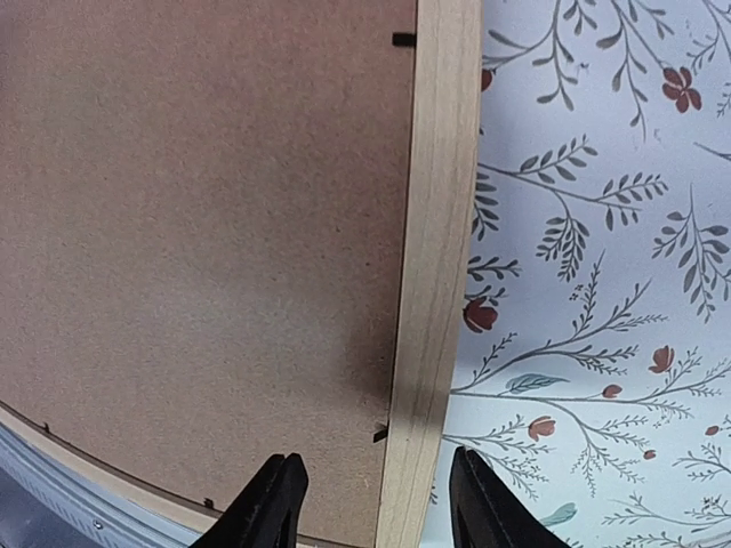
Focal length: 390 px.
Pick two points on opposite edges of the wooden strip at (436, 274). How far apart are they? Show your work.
True size ≈ 1.7 cm
Opposite edges: (404, 272), (465, 276)
Size in the image = sqrt((465 - 404)^2 + (276 - 272)^2) = 61 px
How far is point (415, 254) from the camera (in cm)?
10.8
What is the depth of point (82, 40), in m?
0.117
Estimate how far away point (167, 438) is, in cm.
15.0
